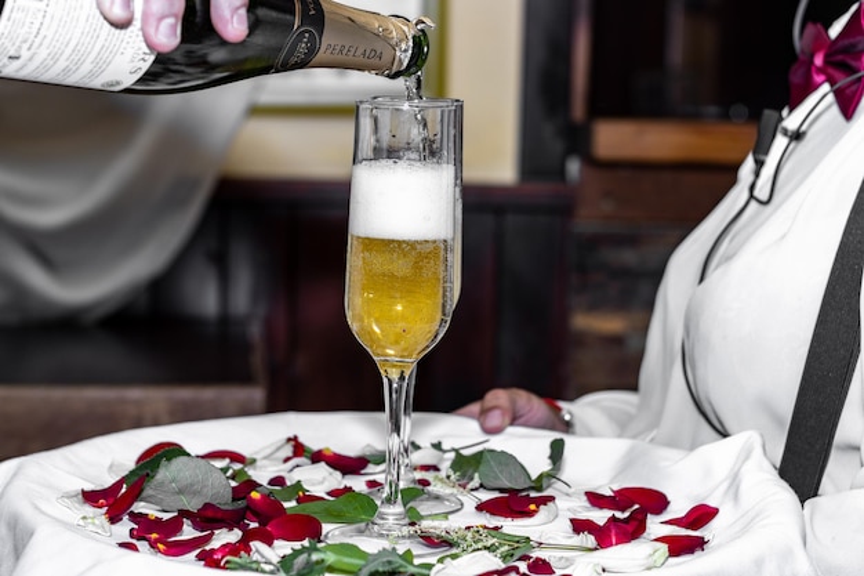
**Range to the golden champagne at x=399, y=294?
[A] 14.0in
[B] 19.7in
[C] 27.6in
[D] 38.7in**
[D] 38.7in

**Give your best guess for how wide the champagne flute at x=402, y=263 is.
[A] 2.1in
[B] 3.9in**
[A] 2.1in

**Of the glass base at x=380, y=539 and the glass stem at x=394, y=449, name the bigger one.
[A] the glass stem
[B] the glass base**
[A] the glass stem

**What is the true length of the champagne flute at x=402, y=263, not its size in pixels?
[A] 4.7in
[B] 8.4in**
[B] 8.4in

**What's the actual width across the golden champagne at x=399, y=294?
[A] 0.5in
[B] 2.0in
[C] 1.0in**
[B] 2.0in

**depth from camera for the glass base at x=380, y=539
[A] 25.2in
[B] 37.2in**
[B] 37.2in

